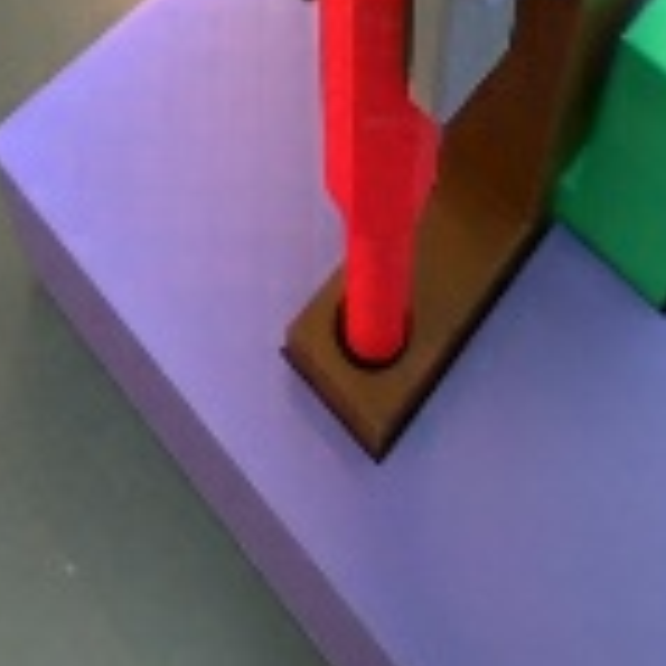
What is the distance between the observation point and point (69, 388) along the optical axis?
0.278m

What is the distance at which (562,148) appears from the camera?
0.213 m

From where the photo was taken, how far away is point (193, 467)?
0.251 metres

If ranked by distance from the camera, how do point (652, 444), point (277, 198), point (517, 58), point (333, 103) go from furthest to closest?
point (277, 198) → point (652, 444) → point (517, 58) → point (333, 103)

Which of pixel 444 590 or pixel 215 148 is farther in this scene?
pixel 215 148

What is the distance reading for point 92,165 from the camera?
0.244 metres

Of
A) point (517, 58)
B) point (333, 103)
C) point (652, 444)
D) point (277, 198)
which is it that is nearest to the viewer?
point (333, 103)

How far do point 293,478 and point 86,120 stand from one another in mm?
102

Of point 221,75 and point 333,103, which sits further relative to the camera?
point 221,75

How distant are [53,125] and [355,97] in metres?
0.128

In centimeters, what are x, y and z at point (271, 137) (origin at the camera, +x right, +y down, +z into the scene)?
(-1.8, -4.3, 24.9)

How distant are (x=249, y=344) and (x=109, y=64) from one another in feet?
0.278

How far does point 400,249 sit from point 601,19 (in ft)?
0.194

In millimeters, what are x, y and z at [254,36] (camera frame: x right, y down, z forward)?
(-24, -69, 264)

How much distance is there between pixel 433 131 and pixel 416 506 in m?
0.073

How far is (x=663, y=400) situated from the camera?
0.722 feet

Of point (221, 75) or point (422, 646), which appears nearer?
point (422, 646)

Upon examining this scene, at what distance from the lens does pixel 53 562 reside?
257 millimetres

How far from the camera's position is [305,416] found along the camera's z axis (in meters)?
0.217

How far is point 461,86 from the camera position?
0.142 meters

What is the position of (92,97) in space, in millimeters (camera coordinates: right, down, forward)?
(-71, -52, 253)

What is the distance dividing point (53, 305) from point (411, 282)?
0.131m

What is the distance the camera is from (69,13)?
33.7 centimetres
